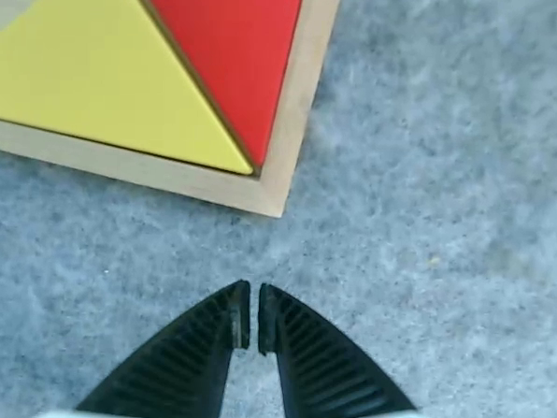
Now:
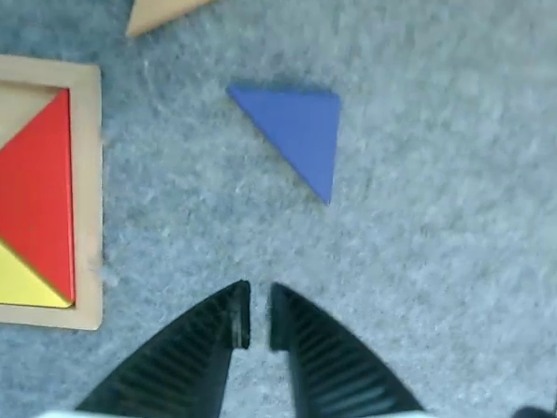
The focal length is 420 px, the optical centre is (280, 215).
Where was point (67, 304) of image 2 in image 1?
[250, 169]
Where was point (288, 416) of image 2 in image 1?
[503, 384]
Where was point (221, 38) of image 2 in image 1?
out of view
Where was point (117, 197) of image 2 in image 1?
[362, 4]
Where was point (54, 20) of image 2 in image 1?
out of view
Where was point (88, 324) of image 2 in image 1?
[270, 206]
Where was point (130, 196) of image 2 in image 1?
[381, 6]
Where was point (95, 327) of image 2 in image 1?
[279, 214]
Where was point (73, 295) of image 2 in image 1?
[263, 154]
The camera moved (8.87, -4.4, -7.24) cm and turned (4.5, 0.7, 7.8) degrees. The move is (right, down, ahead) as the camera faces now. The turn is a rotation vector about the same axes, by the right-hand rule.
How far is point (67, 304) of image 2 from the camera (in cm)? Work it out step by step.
Same point in image 1: (250, 169)
Lens distortion: small
Without the rotation = (250, 169) rotated by (-4.5, -0.7, -7.8) degrees = (241, 207)
Parallax in x = 241 - 67 = 174 px
Pixels from centre = 241 - 280 = -39 px
Depth = (focal length * move right - pixels from centre * move ahead) / parallax = (420 * 8.87 - (-39) * (-7.24)) / 174 = (3725.4 - 282.36) / 174 = 3443.04 / 174 = 19.8 cm
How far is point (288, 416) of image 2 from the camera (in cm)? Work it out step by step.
Same point in image 1: (503, 384)
Lens distortion: small
Without the rotation = (503, 384) rotated by (-4.5, -0.7, -7.8) degrees = (527, 389)
Parallax in x = 527 - 288 = 239 px
Pixels from centre = 527 - 280 = 247 px
Depth = (focal length * move right - pixels from centre * move ahead) / parallax = (420 * 8.87 - 247 * (-7.24)) / 239 = (3725.4 - (-1788.28)) / 239 = 5513.68 / 239 = 23.1 cm
